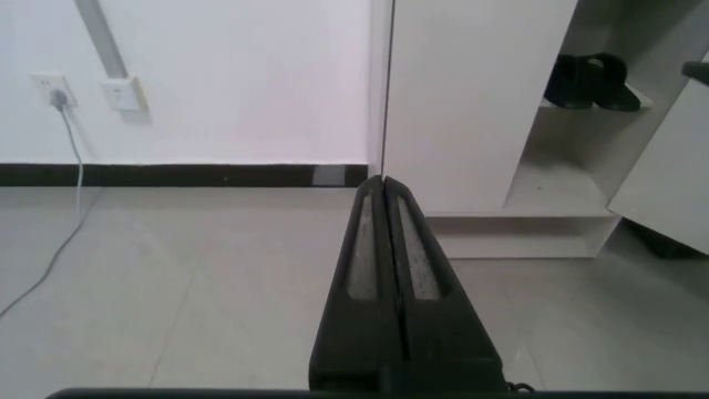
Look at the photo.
How far does pixel (705, 195) lie from the point of view of this shot, in centimeters? Leave out the unit.
56.0
Depth of pixel (240, 367) from the viewer, in centimeters? Leave out the unit.
56.8
Depth comparison between pixel (258, 338) and pixel (266, 93): which is farther?
pixel (266, 93)
If I'm looking through this camera, how far away is pixel (114, 100), in centimeters? Leave out the unit.
72.9
Find the depth of pixel (27, 270). (in centimeters) Leave out the unit.
69.7
How far into the scene is pixel (516, 284), counting from the camera, in centimeters? Leave out the unit.
69.9
